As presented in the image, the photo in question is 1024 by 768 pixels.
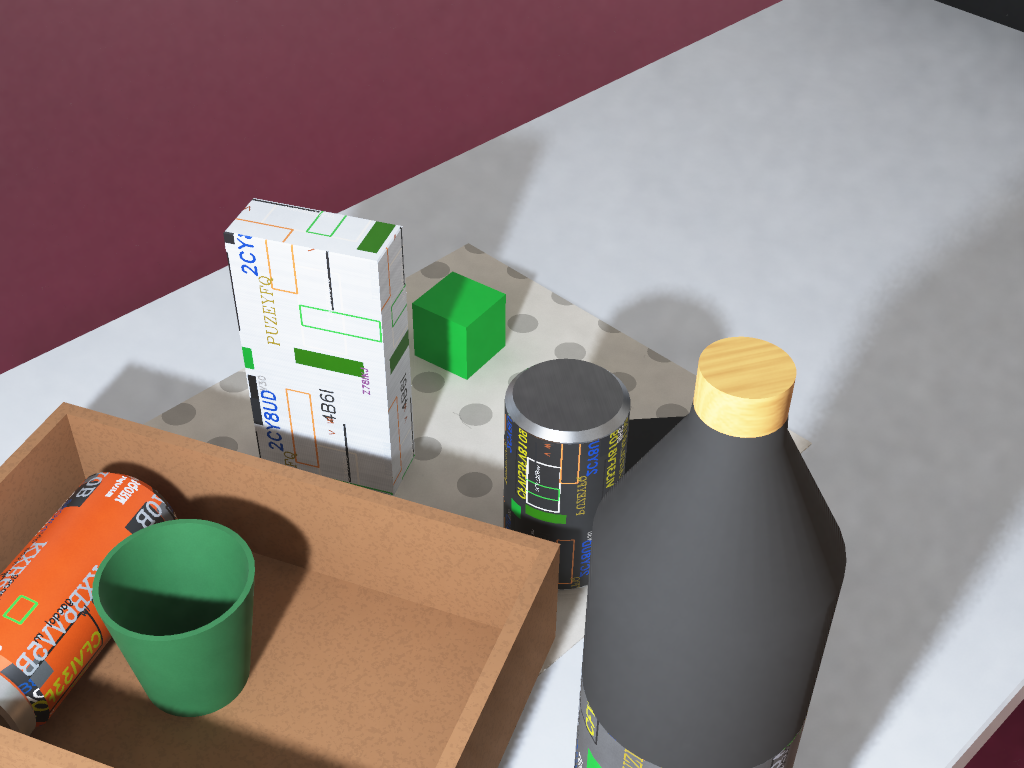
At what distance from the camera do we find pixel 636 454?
802mm

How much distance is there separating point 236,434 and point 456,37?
8.013ft

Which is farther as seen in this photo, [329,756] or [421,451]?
[421,451]

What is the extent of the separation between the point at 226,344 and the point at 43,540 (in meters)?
0.258

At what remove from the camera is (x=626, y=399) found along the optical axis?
0.671m

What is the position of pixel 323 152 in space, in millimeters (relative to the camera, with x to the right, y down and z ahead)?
(-395, -485, 2692)

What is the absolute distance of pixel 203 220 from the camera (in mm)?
2493

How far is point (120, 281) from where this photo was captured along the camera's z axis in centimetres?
234.0

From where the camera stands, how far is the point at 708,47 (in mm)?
1250

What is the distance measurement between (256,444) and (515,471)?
0.213 m

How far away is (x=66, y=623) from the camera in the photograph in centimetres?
63.7

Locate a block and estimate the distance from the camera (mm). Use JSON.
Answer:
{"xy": [459, 324], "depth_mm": 840}

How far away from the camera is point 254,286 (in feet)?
2.323

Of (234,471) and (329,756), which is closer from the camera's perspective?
(329,756)

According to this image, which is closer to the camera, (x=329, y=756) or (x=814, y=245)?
(x=329, y=756)

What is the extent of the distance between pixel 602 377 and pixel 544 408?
0.131 feet

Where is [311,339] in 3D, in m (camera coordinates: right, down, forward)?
(-0.112, -0.025, 0.720)

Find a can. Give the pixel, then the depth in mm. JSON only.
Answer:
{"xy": [563, 455], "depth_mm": 655}

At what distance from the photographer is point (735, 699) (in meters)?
0.436
